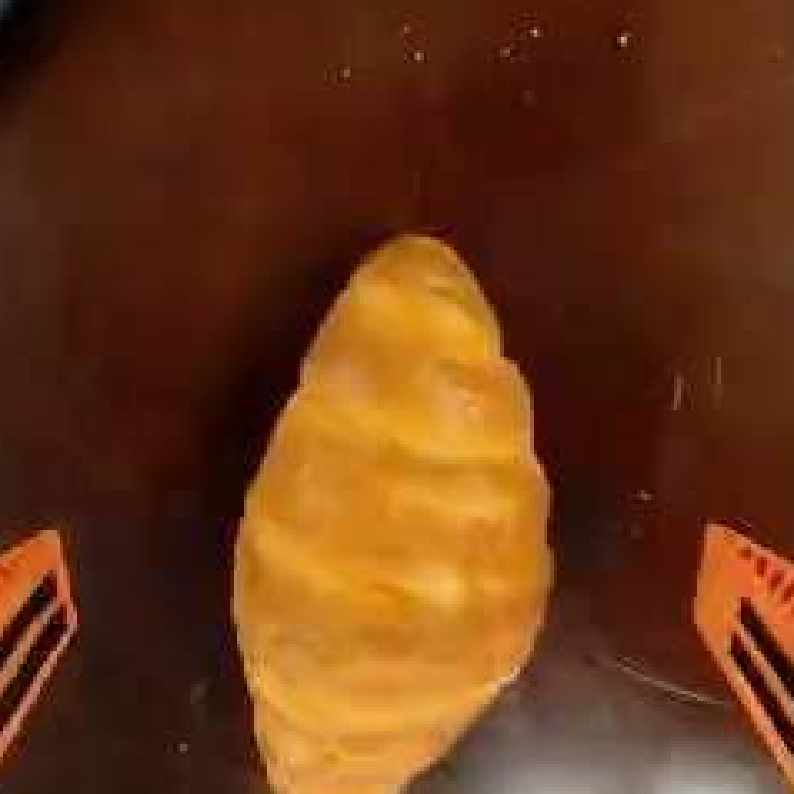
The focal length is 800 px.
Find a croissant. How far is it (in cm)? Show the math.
Pixel: (391, 558)
Endpoints: (238, 538), (545, 538)
Span in pixels = 545 - 238 = 307 px
Real span ≈ 6.2 cm
Depth = focal length · real span / span in pixels = 800 · 6.2 / 307 = 16.2 cm
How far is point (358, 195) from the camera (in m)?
0.173
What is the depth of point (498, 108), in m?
0.166
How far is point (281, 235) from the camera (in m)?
0.176
